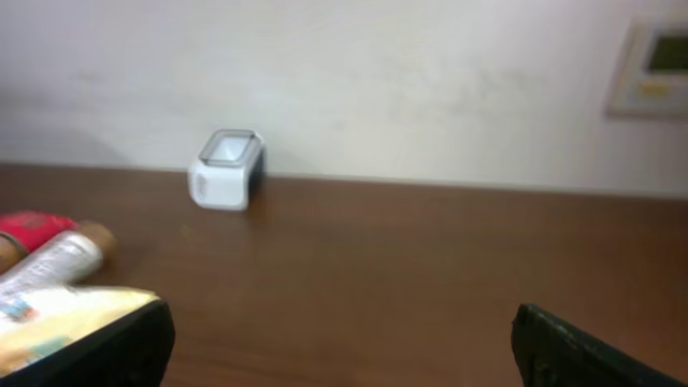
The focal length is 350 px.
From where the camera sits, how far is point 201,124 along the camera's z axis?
0.643 metres

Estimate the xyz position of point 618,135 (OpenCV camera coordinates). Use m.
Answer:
(0.442, -0.090, 0.550)

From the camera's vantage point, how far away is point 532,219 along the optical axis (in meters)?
0.512

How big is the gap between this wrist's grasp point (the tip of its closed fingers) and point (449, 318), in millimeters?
280

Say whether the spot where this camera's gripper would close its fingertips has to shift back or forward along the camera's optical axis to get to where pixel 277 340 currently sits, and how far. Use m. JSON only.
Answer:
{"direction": "forward", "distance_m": 0.219}

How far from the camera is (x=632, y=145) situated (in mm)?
554

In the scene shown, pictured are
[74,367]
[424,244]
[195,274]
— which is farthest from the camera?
[424,244]

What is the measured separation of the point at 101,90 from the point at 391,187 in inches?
22.18

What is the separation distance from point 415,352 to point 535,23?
48.1 centimetres

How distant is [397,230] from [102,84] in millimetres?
594

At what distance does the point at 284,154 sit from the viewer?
2.121 ft

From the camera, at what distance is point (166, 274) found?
1.309 ft

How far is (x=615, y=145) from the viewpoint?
557 mm

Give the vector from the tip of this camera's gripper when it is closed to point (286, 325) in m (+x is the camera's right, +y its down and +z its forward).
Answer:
(-0.052, 0.092, 0.236)

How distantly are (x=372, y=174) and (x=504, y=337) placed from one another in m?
0.374

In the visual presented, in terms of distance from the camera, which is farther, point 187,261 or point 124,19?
point 124,19

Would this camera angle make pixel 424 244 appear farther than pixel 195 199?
No

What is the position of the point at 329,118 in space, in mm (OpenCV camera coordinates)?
(-20, -127, 606)

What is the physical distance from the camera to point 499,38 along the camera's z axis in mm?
513

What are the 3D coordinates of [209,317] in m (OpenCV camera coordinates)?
(-0.129, 0.122, 0.339)

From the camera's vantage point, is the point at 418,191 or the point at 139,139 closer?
the point at 418,191

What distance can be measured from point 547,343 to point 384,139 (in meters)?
0.545

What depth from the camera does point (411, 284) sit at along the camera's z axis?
38.4 cm

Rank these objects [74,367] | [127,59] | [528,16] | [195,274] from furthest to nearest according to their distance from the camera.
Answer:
[127,59]
[528,16]
[195,274]
[74,367]

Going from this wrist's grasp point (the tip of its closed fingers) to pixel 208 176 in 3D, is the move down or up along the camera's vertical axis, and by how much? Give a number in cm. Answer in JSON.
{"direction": "up", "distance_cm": 5.8}

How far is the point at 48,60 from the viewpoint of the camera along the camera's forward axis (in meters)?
0.631

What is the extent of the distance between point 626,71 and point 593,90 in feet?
0.143
